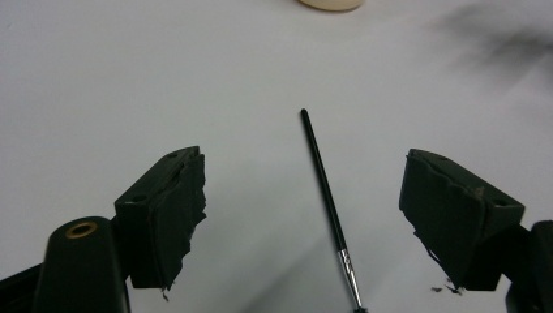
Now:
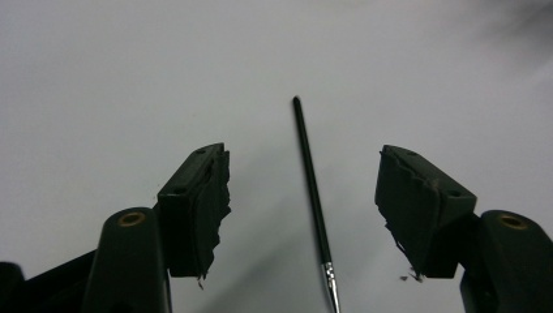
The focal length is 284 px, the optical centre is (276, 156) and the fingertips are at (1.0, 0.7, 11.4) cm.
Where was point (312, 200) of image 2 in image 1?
[326, 204]
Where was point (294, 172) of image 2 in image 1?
[307, 179]
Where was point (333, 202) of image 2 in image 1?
[347, 206]
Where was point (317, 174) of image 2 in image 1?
[330, 181]
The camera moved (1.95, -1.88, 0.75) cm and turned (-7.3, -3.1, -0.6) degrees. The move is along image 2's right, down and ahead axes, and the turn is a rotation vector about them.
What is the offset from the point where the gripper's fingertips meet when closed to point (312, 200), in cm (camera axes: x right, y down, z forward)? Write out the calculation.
In image 1: (326, 204)
Lens distortion: small
With the camera's turn undone = (326, 204) rotated by (7.3, 3.1, 0.6) degrees = (341, 168)
Shift in y = 168 − 200 = -32 px
Pixels from centre = 168 − 156 = 12 px
Depth = (focal length × move down − pixels from centre × move ahead) ÷ shift = (284 × (-1.88) − 12 × 0.75) ÷ (-32) = (-533.92 − 9) ÷ (-32) = -542.92 ÷ (-32) = 17.0 cm
Right of the camera = (x − centre x) × depth ÷ focal length = (312 − 276) × 17.0 ÷ 284 = 2.2 cm
Down from the camera = (y − centre y) × depth ÷ focal length = (200 − 156) × 17.0 ÷ 284 = 2.6 cm
From the fingertips = (right, down, depth) − fingertips = (2.2, 2.6, 17.0) − (1.0, 0.7, 11.4) = (1.2, 1.9, 5.6) cm
Between the fingers? no
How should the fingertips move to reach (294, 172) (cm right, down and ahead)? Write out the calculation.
In image 1: (307, 179)
Lens distortion: small
With the camera's turn undone = (307, 179) rotated by (7.3, 3.1, 0.6) degrees = (323, 143)
Shift in x = 323 − 294 = 29 px
Pixels from centre = 323 − 276 = 47 px
Depth = (focal length × move right − pixels from centre × move ahead) ÷ shift = (284 × 1.95 − 47 × 0.75) ÷ 29 = (553.8 − 35.25) ÷ 29 = 518.55 ÷ 29 = 17.9 cm
Right of the camera = (x − centre x) × depth ÷ focal length = (294 − 276) × 17.9 ÷ 284 = 1.1 cm
Down from the camera = (y − centre y) × depth ÷ focal length = (172 − 156) × 17.9 ÷ 284 = 1.0 cm
From the fingertips = (right, down, depth) − fingertips = (1.1, 1.0, 17.9) − (1.0, 0.7, 11.4) = (0.1, 0.3, 6.5) cm
Between the fingers? no
